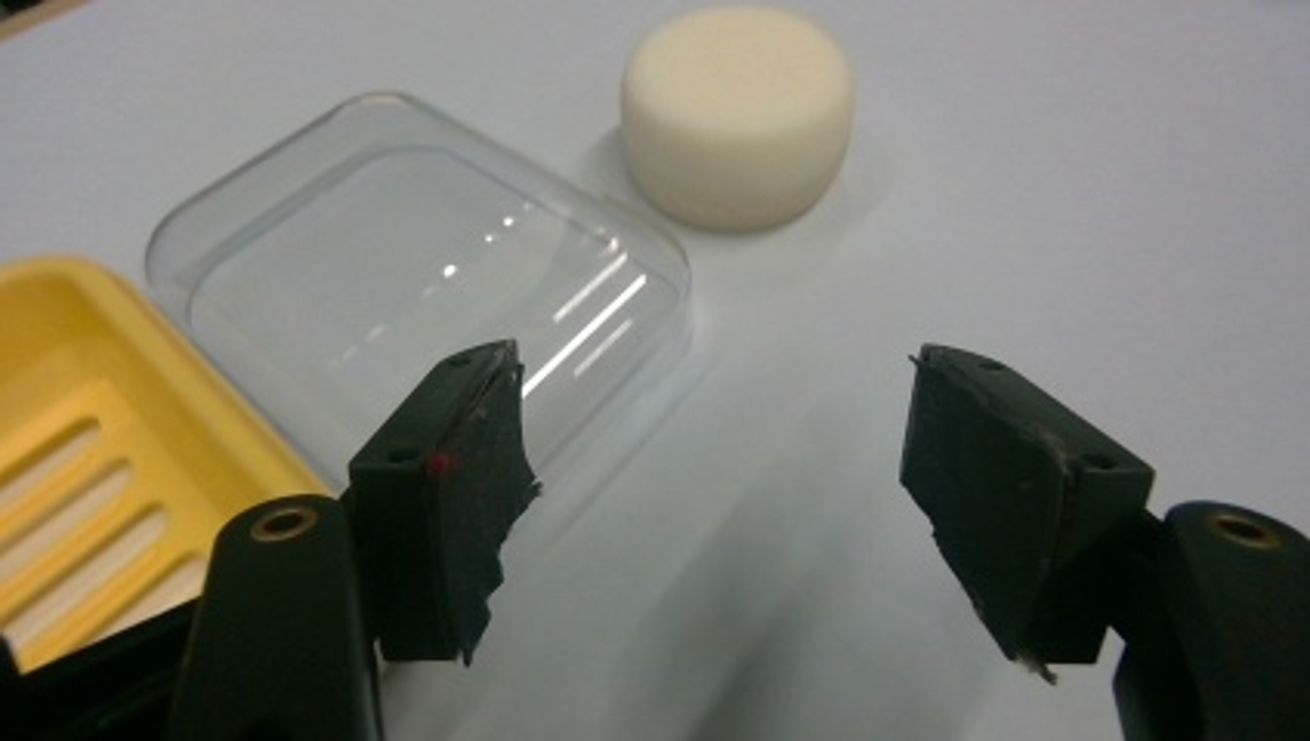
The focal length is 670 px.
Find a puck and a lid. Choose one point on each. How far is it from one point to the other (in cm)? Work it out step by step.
Puck: at (739, 109), depth ~ 16.7 cm
Lid: at (418, 263), depth ~ 19.4 cm
Offset across the image ~ 9.6 cm
Depth offset = 19.4 - 16.7 = 2.7 cm
Total distance = sqrt(offset across the image**2 + depth offset**2) = sqrt(9.6**2 + 2.7**2) = 10.0 cm
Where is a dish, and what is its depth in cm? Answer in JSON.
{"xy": [94, 449], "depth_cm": 15.5}
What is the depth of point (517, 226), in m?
0.200
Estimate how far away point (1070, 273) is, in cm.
17.7
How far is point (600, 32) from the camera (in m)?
0.258
